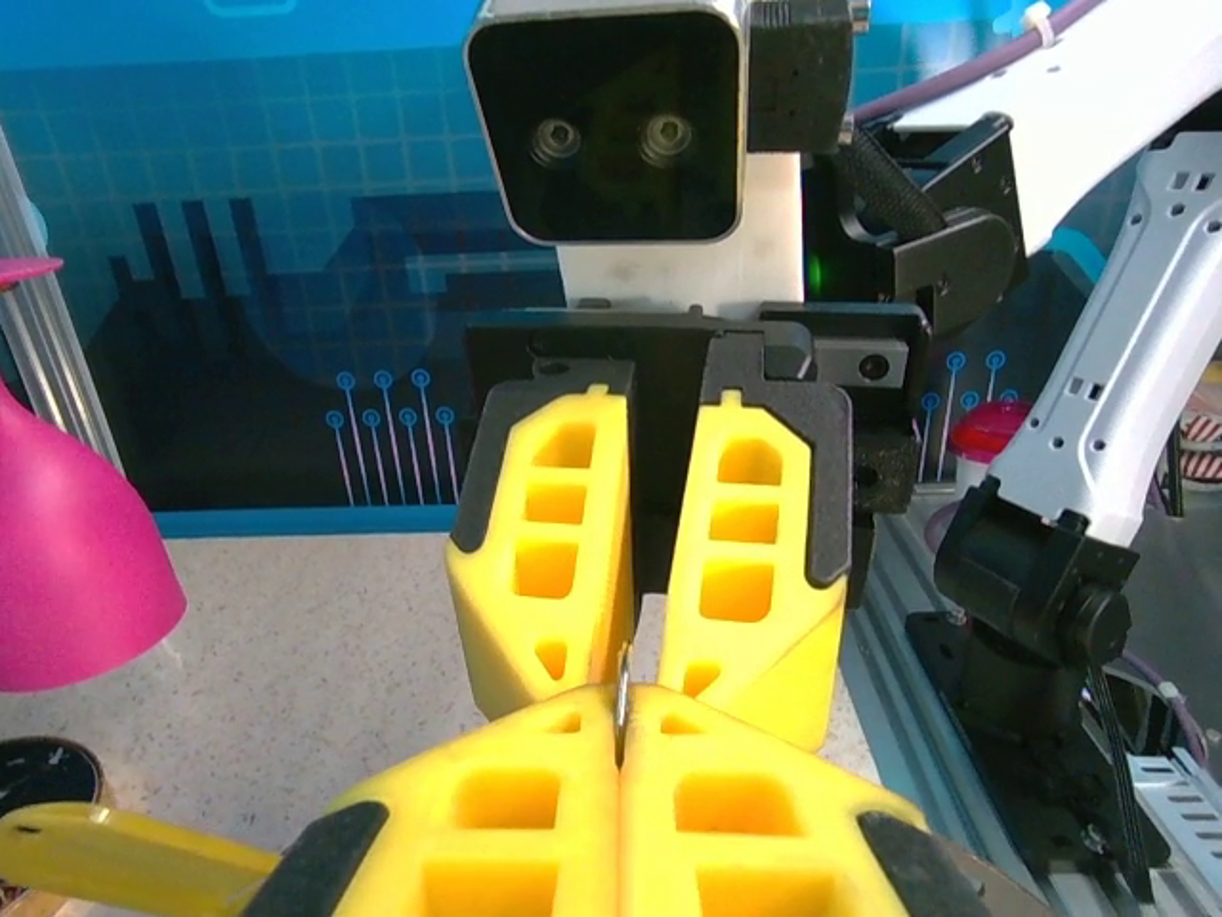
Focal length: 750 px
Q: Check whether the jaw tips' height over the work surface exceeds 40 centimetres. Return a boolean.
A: False
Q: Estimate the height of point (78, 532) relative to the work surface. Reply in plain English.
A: Its height is 20.1 centimetres.
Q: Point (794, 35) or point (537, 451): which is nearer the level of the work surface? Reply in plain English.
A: Point (537, 451) is lower.
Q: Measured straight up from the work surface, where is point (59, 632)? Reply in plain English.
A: Its height is 16.4 centimetres.
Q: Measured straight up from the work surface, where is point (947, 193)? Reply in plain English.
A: Its height is 32.0 centimetres.
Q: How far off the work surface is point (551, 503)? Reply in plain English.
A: Its height is 28.8 centimetres.
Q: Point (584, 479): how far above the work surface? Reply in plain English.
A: Its height is 29.1 centimetres.
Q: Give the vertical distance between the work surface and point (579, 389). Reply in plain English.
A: Its height is 30.0 centimetres.
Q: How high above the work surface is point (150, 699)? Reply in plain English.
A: Its height is 0.0 centimetres.
